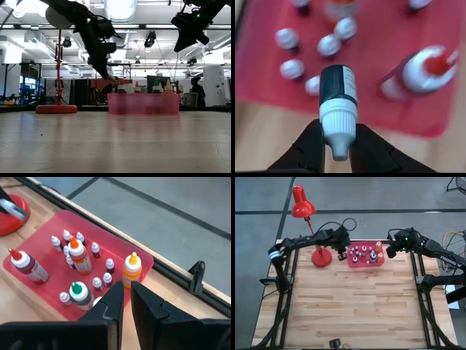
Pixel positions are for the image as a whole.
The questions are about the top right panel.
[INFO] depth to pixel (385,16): 25.2cm
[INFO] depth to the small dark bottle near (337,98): 9.3cm
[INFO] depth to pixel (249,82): 18.7cm
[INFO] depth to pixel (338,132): 8.5cm
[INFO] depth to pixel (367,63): 24.4cm
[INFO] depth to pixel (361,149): 8.1cm
